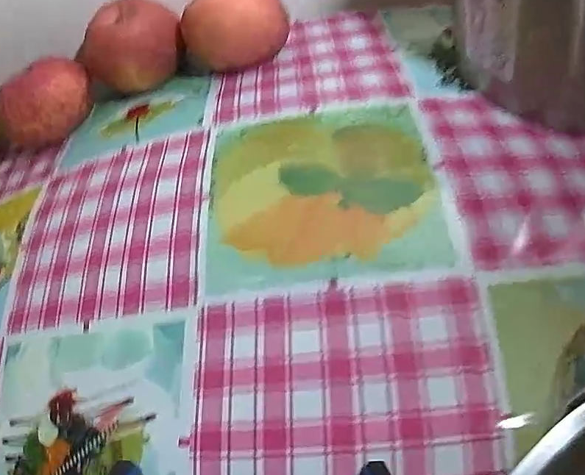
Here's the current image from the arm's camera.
Query: Is it the point at (540, 191) or the point at (405, 429) that's farther from the camera? Answer in JSON.
Result: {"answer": "point at (540, 191)"}
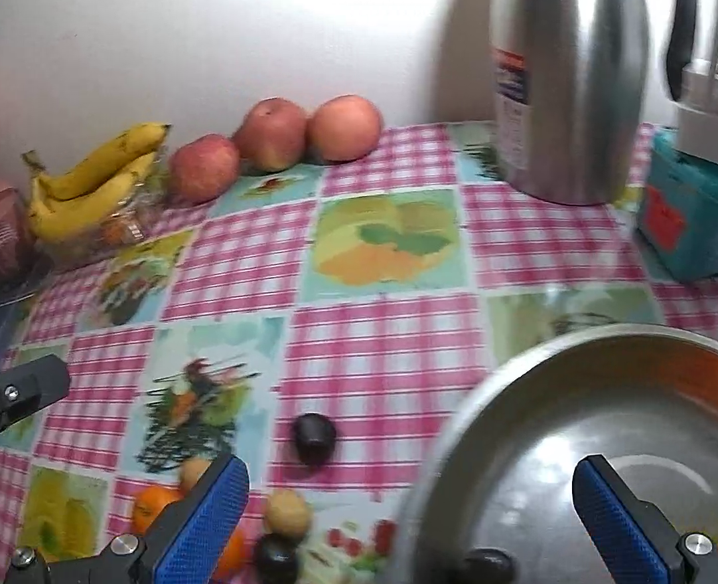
Query: Is it the point at (462, 297) or the point at (271, 568) that's farther from the camera? Answer in JSON.
Result: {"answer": "point at (462, 297)"}
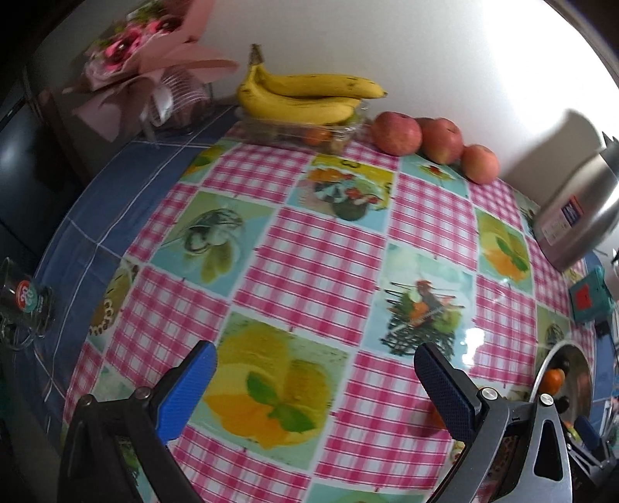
Query: Is it the point at (240, 411) or the point at (502, 277) that's farther from the camera? Answer in JSON.
Result: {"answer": "point at (502, 277)"}
